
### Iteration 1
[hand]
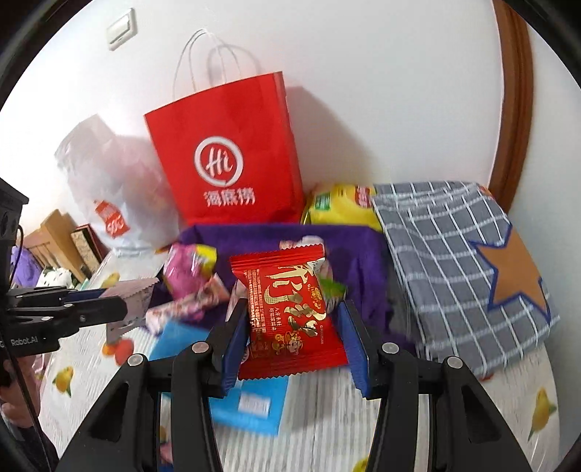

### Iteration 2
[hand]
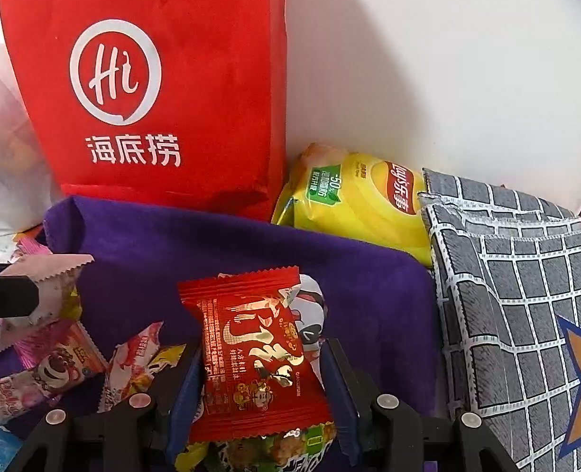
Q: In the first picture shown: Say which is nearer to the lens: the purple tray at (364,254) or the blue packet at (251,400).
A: The blue packet.
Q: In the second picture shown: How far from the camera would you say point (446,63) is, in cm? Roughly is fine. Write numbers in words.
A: Twenty-two centimetres.
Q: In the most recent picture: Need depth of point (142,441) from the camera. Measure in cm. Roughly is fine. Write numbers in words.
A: Five centimetres.
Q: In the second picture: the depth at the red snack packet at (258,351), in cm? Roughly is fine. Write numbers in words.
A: Ten centimetres.
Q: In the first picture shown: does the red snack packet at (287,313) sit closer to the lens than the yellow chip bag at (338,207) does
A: Yes.
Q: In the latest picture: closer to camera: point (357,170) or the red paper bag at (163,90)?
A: The red paper bag at (163,90).
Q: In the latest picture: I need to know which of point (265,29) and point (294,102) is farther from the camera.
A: Point (294,102).
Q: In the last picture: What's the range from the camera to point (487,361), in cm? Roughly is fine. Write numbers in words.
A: Thirteen centimetres.
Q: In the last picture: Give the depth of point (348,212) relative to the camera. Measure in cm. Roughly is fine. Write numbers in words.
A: Twenty-three centimetres.
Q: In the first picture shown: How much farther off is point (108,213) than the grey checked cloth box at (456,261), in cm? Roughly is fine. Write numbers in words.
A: Nine centimetres.
